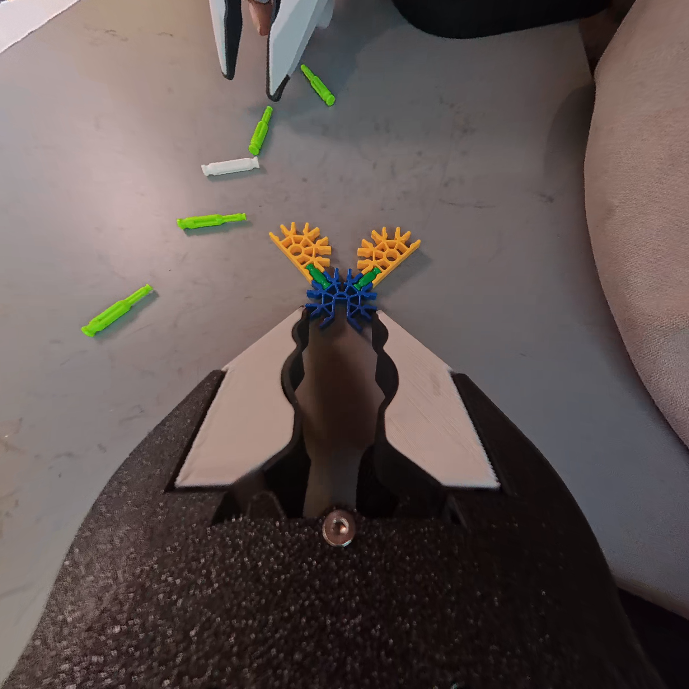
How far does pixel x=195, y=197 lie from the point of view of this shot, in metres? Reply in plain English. The range from the camera to pixel x=195, y=197 is 0.173 m.
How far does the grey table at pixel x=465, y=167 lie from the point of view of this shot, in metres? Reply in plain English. The range from the camera to the grey table at pixel x=465, y=167 is 0.188 m.
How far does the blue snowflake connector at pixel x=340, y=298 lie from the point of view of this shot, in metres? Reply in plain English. The range from the camera to the blue snowflake connector at pixel x=340, y=298 is 0.152 m.
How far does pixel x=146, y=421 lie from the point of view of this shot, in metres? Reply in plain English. The range from the camera to pixel x=146, y=421 is 0.138 m.
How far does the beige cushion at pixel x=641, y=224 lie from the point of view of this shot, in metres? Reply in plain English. The range from the camera to the beige cushion at pixel x=641, y=224 is 0.140 m.
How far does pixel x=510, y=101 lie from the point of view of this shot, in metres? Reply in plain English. The range from the camera to pixel x=510, y=101 is 0.205 m.
